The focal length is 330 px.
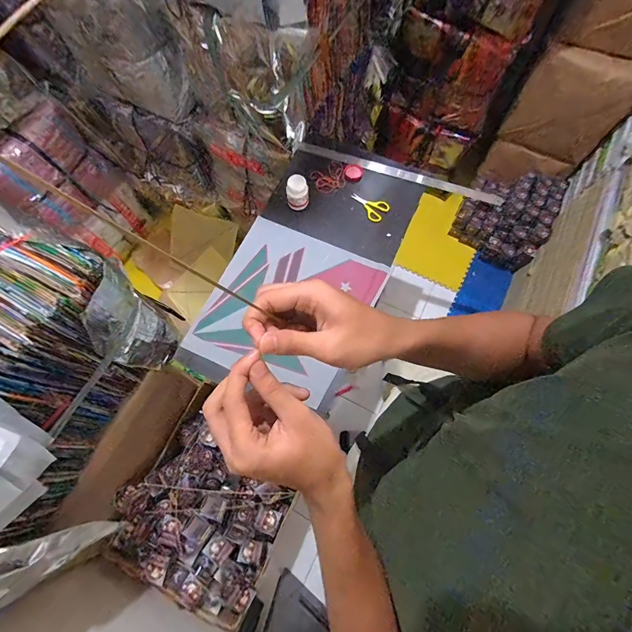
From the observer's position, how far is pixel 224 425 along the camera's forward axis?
25.2 centimetres

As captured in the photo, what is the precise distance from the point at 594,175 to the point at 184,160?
62.11 inches

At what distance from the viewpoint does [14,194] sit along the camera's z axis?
47.26 inches

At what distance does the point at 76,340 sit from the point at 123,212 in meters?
1.215

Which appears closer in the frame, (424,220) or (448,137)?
(448,137)

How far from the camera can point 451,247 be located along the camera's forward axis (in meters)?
1.679

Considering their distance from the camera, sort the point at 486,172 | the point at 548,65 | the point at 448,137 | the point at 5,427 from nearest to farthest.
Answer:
the point at 5,427
the point at 548,65
the point at 448,137
the point at 486,172

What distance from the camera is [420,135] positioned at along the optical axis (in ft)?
5.159

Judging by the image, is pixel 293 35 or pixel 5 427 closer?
pixel 5 427

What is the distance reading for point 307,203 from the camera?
927mm

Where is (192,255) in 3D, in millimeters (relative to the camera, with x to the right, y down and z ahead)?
(-625, -307, 1670)

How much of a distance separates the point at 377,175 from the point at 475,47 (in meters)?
0.684

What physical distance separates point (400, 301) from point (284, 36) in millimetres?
1126

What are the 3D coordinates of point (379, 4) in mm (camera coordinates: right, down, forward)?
(231, -1138, 1207)

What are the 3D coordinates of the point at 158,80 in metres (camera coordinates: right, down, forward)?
(-0.479, -0.715, 1.004)

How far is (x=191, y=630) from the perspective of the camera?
96.2cm

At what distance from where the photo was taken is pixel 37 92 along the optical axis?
1.135 metres

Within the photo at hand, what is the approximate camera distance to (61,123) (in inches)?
48.02

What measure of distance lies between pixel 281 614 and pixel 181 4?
1.538 meters

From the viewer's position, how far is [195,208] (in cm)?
150.9

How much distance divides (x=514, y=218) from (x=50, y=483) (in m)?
1.839

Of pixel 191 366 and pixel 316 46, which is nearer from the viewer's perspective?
pixel 191 366

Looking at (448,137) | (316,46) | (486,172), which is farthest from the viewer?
(486,172)
